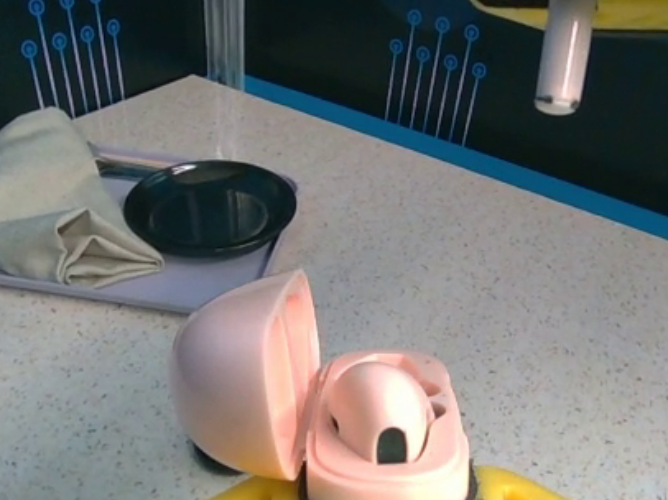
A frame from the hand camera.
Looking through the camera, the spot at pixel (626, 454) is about 409 mm away.
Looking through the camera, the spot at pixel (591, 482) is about 389 mm away.
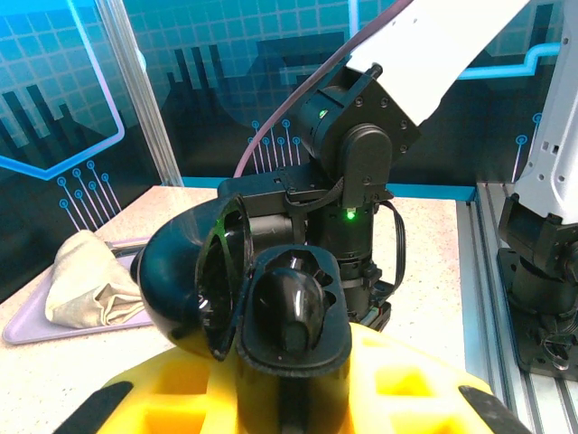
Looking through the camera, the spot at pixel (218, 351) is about 63 mm away.
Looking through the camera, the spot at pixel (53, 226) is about 663 mm away.
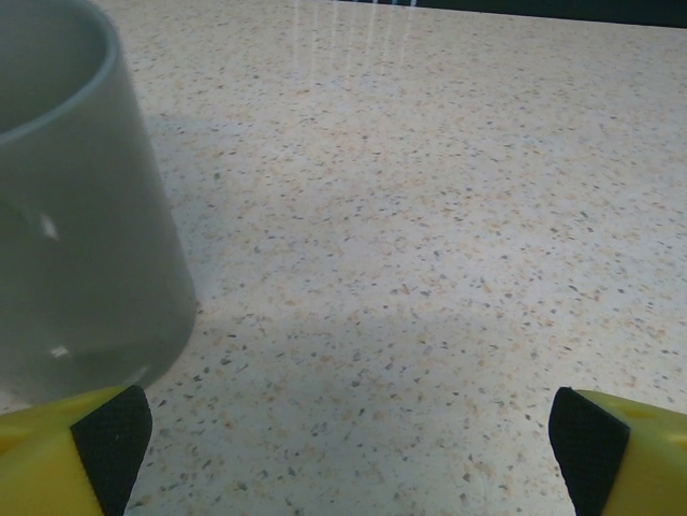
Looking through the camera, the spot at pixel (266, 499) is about 141 mm away.
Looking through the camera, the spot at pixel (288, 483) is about 144 mm away.
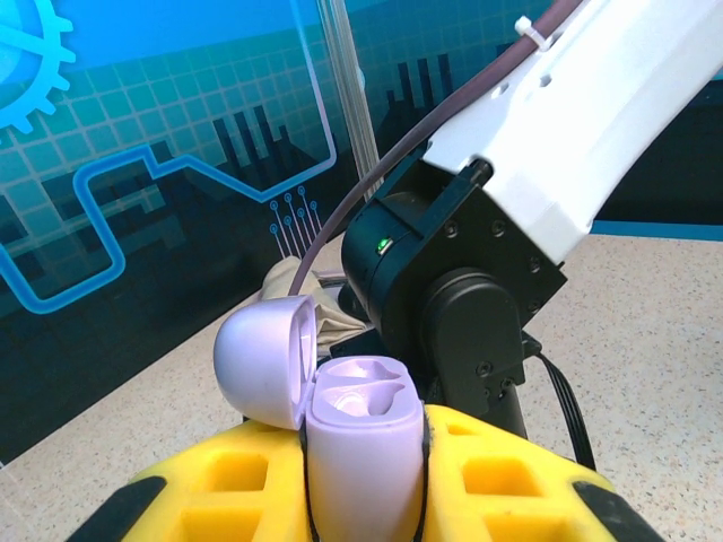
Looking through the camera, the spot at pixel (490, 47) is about 717 mm away.
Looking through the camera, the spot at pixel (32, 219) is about 532 mm away.
